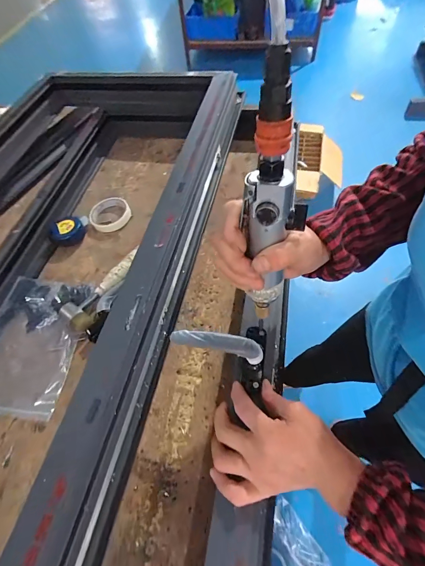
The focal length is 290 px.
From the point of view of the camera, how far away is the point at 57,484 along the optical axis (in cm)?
28.1

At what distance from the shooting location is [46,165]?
0.796 metres

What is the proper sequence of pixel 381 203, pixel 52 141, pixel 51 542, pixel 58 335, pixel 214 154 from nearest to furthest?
1. pixel 51 542
2. pixel 381 203
3. pixel 58 335
4. pixel 214 154
5. pixel 52 141

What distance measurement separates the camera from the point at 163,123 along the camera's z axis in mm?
801

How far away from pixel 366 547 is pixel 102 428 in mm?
271

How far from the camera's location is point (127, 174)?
2.408ft

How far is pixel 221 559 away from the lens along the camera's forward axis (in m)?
0.299

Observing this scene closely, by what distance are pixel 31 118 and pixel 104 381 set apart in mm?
809

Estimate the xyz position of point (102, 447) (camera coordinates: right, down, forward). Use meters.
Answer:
(-0.117, 0.175, 0.307)

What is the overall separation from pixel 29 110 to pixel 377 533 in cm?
107.2

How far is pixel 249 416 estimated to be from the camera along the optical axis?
0.320 m

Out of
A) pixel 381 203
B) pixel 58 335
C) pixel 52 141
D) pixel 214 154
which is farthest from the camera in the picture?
pixel 52 141

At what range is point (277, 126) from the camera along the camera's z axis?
0.645 feet

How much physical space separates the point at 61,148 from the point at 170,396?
727 millimetres

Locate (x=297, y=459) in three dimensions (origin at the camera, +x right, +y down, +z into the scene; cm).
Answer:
(8.6, 17.8, 29.4)

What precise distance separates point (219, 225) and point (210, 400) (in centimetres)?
35.8

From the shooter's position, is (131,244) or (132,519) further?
(131,244)

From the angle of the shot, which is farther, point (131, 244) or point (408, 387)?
point (131, 244)

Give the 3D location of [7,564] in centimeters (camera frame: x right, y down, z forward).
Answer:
(-17.7, 24.4, 25.1)

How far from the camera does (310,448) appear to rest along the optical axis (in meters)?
0.295

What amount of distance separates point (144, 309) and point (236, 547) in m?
0.281

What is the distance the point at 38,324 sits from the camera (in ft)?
1.680
